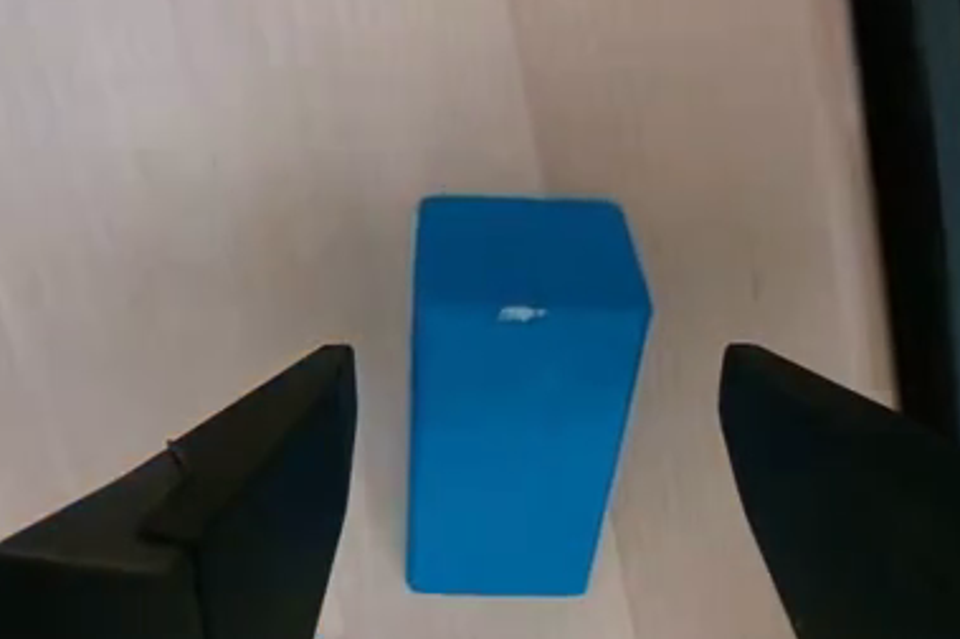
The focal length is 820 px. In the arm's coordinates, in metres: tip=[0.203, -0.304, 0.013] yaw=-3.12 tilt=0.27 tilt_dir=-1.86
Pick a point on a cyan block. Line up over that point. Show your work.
Cyan block: pixel (533, 310)
Spot straight below the gripper: (522, 378)
Offset right in the image ≈ 0.001 m
Offset up in the image ≈ 0.010 m
Image right, in the arm's axes = (cos(yaw), sin(yaw)) = (cos(-3.12), sin(-3.12)) = (-1.000, -0.022)
Image up, in the arm's axes = (-sin(yaw), cos(yaw)) = (0.022, -1.000)
Move = offset right * image right + offset up * image up = 0.001 * (-1.000, -0.022) + 0.010 * (0.022, -1.000) = (-0.001, -0.010) m
New position = tip + move = (0.203, -0.304) + (-0.001, -0.010) = (0.202, -0.314) m
Distance to move = sqrt((-0.001)^2 + (-0.010)^2) = 0.010 m
Lined up to begin with (within 0.02 m)? 0.010 < 0.02, so yes
